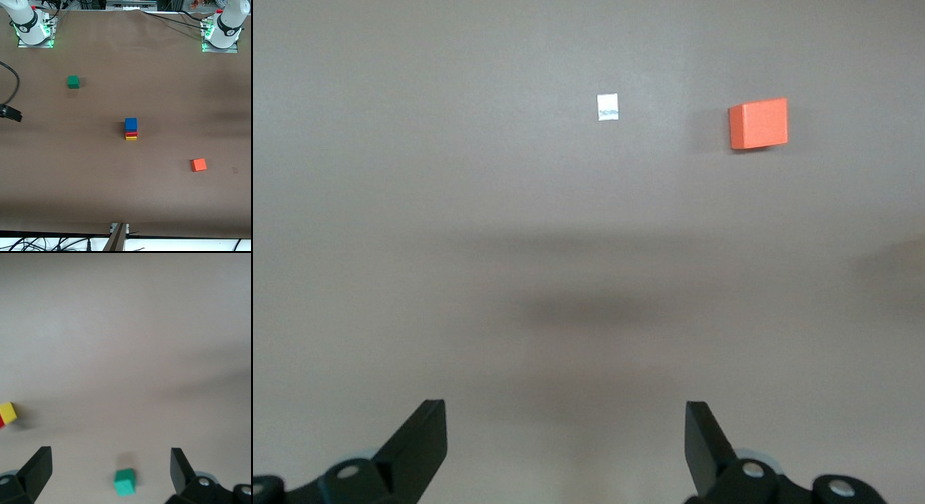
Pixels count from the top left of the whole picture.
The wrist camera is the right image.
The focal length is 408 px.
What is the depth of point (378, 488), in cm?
9.7
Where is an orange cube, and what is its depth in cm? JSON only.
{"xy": [758, 125], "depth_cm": 44.9}
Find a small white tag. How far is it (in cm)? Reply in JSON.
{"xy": [608, 107], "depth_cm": 48.7}
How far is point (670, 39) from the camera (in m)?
0.467
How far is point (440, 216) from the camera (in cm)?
52.2
